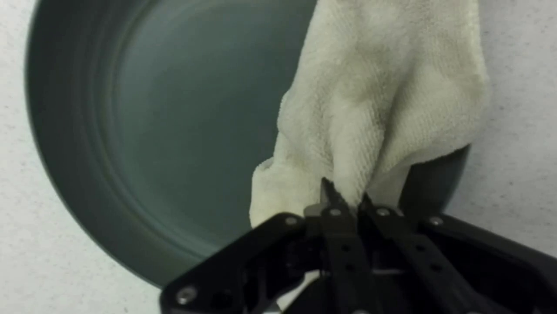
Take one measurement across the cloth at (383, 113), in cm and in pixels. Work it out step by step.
True size ≈ 9.8 cm
Endpoints: (279, 113), (482, 113)
Size in the image = 482 - 279 = 203 px
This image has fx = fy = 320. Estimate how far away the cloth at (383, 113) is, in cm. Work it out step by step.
Distance from the camera = focal length × true size / size in the image = 320 × 9.8 / 203 = 15.4 cm
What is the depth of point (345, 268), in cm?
8.9
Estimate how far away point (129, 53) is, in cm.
20.2
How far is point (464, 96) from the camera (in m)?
0.149
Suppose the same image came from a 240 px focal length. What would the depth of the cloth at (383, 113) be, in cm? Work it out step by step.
Distance from the camera = focal length × true size / size in the image = 240 × 9.8 / 203 = 11.6 cm
